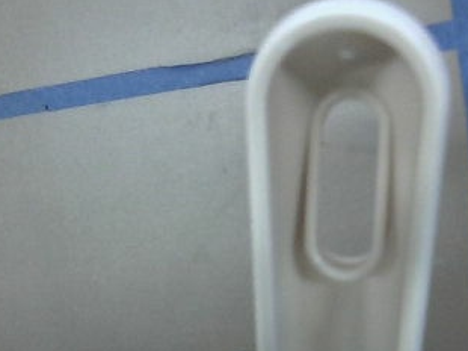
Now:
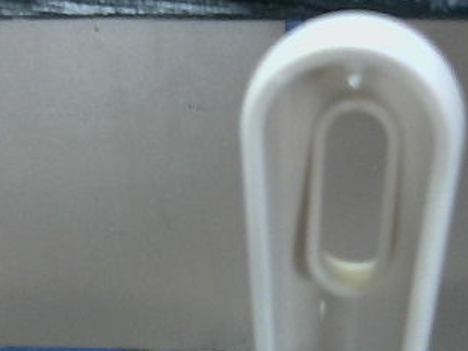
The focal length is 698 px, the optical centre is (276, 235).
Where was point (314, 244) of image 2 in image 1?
moved
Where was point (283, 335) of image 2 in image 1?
moved
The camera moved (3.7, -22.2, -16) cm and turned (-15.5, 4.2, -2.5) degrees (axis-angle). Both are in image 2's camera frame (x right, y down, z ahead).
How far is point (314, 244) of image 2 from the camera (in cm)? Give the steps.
Match in image 1: it moved, so can't triangulate
Depth ≈ 13.8 cm
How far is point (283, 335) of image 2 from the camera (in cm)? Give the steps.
Match in image 1: it moved, so can't triangulate
Depth ≈ 13.7 cm
